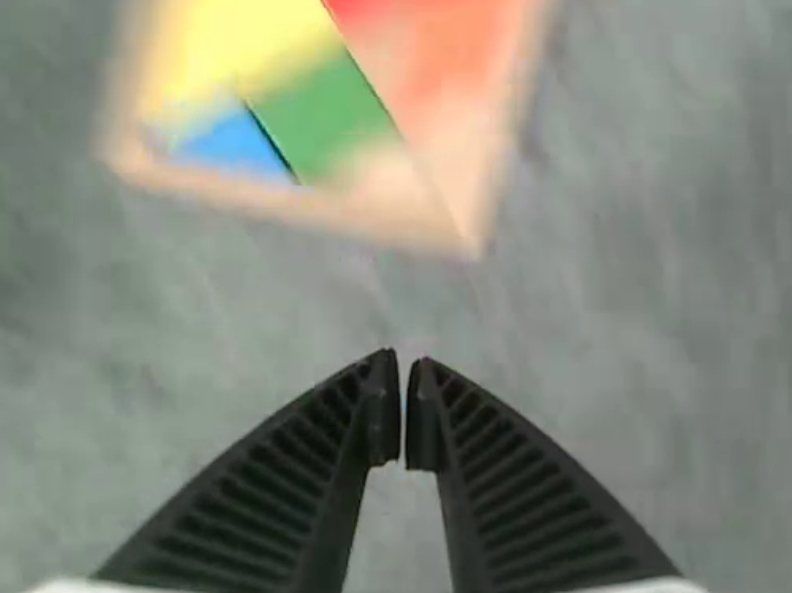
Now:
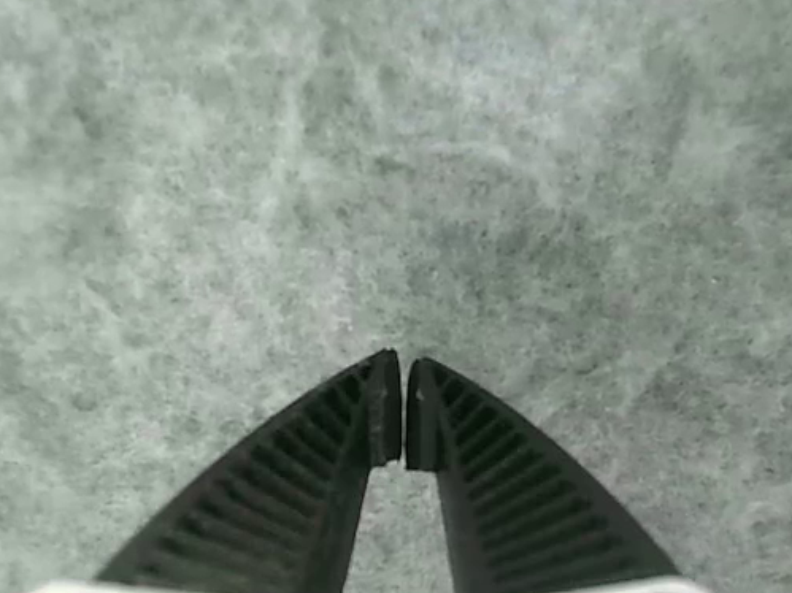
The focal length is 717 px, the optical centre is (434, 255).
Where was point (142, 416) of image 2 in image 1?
hidden
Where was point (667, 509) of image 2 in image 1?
hidden
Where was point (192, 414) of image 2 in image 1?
hidden
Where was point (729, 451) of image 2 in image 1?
hidden
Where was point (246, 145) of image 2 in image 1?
[428, 328]
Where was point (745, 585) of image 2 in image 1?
out of view
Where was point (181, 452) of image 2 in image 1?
hidden
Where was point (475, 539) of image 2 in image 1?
on the gripper
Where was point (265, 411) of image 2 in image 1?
hidden
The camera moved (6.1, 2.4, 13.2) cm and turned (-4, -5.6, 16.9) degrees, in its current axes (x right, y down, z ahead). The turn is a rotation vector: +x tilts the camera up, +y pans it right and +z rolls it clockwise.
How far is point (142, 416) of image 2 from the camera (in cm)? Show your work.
In image 1: hidden, so can't triangulate
Depth by eye: about 14.0 cm
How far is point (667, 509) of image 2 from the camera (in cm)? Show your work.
In image 1: hidden, so can't triangulate
Depth by eye: about 14.7 cm
